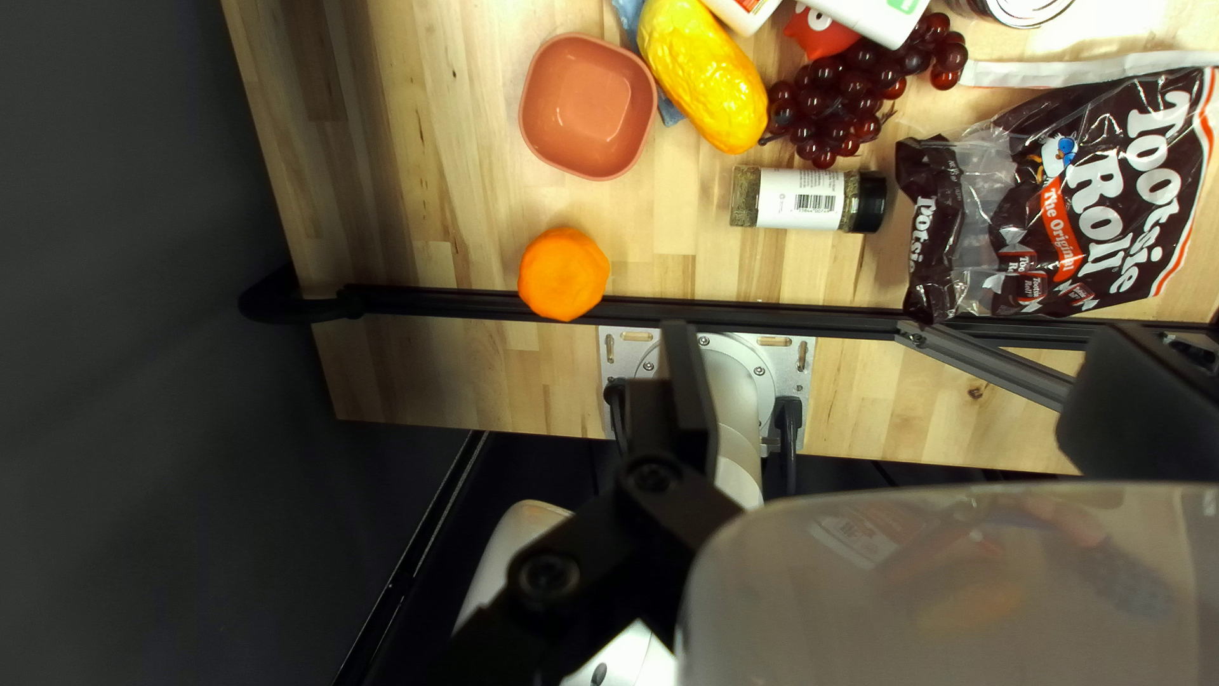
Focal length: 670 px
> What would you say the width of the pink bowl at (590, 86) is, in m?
0.10m
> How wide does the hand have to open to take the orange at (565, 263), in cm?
7cm
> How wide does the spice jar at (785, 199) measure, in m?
0.04m
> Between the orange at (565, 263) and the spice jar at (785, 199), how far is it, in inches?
7in
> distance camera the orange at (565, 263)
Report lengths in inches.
20in
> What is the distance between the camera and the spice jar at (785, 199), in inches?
19in
